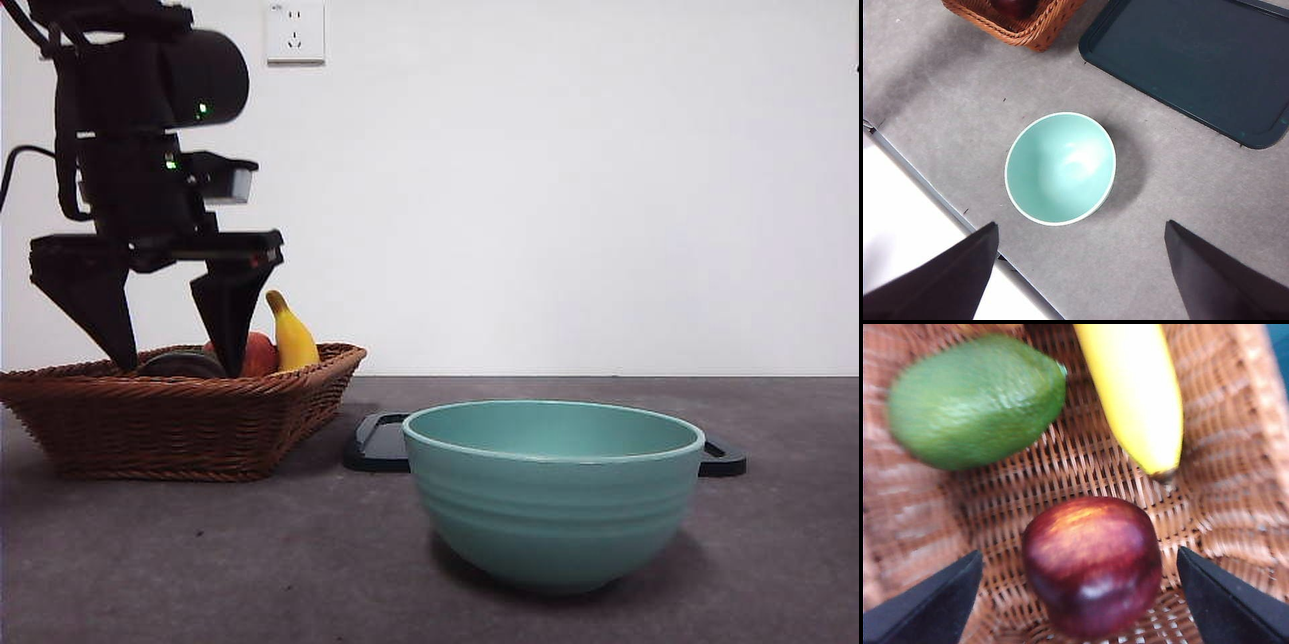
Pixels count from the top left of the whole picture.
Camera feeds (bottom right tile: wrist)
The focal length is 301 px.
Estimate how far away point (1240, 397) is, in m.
0.133
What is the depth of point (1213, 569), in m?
0.100
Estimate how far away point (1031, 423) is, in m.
0.141
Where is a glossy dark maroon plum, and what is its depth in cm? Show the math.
Location: (1092, 566)
Opposite edges: (1032, 587), (1158, 545)
Span in pixels = √((1158 − 1032)² + (587 − 545)²) = 133 px
Physical span ≈ 6.0 cm
Depth = focal length × physical span ÷ span in pixels = 301 × 6.0 ÷ 133 = 13.6 cm
